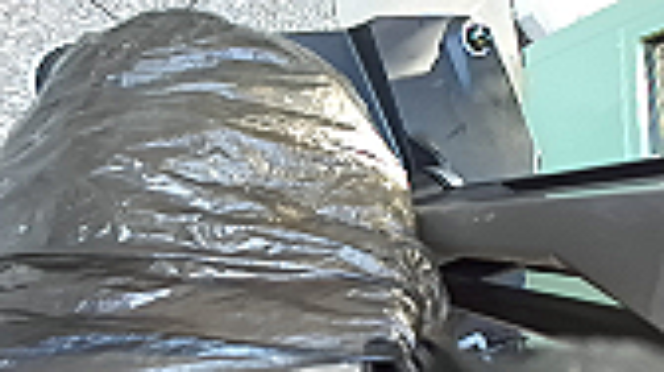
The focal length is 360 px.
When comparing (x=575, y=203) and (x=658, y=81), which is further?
(x=658, y=81)

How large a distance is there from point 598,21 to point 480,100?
0.45 m

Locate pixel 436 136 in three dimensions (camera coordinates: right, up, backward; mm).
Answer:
(154, 73, -528)

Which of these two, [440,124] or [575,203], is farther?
[440,124]

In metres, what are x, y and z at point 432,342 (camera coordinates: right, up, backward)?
(0.036, -0.056, -0.129)

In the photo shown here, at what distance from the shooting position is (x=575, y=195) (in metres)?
0.14

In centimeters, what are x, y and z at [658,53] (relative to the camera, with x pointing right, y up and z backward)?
(64.0, 26.1, -70.2)

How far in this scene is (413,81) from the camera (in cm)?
53.0

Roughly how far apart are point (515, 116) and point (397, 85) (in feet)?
0.72

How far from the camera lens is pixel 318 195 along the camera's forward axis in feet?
0.52

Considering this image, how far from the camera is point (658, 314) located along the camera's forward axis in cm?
14.0

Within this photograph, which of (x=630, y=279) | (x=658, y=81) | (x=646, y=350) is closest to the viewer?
(x=630, y=279)

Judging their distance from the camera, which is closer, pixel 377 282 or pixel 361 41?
pixel 377 282

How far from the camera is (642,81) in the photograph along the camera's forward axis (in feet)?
2.32

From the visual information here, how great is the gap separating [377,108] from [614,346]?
1.376 ft

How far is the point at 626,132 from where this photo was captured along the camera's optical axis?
71.8cm

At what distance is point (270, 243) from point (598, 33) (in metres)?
0.94

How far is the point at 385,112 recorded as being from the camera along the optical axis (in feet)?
1.75

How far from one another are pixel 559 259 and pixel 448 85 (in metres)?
0.45

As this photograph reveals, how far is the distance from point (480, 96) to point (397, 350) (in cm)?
52.7

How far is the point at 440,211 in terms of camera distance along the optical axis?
0.20 m

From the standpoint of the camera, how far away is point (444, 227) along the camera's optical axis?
0.20 meters

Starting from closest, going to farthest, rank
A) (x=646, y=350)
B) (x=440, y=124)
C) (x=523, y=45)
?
(x=646, y=350) → (x=440, y=124) → (x=523, y=45)
